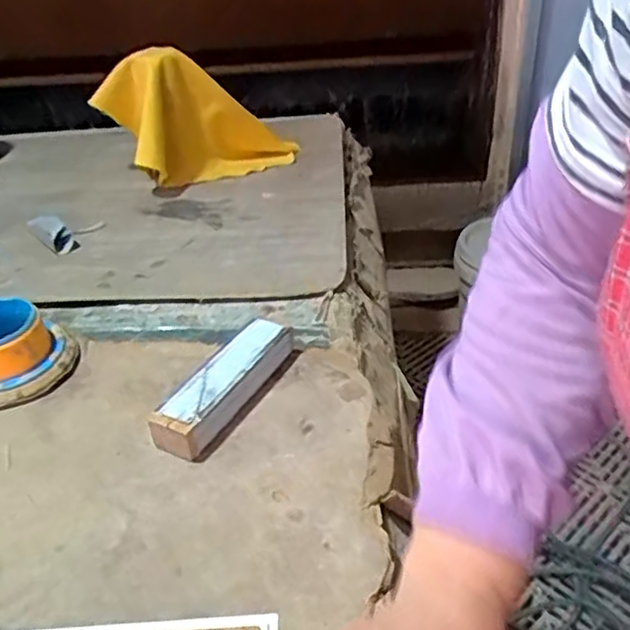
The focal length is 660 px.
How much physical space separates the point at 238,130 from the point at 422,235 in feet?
3.350

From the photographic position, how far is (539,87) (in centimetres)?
166.5

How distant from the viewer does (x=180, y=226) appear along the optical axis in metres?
0.878

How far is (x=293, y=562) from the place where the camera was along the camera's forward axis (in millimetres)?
428

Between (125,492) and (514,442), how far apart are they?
0.935ft

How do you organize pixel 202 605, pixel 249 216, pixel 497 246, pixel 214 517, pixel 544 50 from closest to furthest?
pixel 497 246 → pixel 202 605 → pixel 214 517 → pixel 249 216 → pixel 544 50

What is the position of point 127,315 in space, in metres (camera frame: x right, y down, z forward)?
(-0.195, 0.001, 0.686)

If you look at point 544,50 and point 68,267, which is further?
point 544,50

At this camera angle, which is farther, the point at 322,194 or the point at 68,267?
the point at 322,194

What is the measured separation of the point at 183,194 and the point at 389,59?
4.431 ft

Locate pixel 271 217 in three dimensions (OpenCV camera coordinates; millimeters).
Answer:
(-58, -131, 880)

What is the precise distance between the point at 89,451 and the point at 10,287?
0.309 meters

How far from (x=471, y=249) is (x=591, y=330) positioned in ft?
4.574

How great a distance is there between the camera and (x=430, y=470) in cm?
35.3

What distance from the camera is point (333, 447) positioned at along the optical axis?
0.508 m

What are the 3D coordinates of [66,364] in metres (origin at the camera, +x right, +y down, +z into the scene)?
(-0.221, 0.044, 0.585)

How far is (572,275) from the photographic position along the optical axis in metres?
0.328

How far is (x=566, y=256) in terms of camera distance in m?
0.326

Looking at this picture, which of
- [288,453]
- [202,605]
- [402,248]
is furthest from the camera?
[402,248]

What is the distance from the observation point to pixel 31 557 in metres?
0.433

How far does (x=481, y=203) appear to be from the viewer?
1.912 meters

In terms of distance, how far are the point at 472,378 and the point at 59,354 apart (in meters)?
0.390

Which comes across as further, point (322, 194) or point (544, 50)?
point (544, 50)
